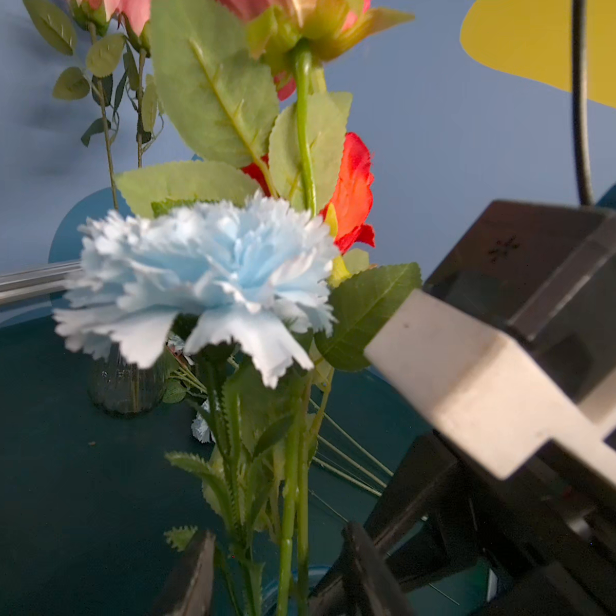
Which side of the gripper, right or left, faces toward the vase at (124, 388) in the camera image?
left

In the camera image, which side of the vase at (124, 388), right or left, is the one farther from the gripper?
left

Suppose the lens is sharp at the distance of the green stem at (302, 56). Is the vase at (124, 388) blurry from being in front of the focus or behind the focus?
behind the focus

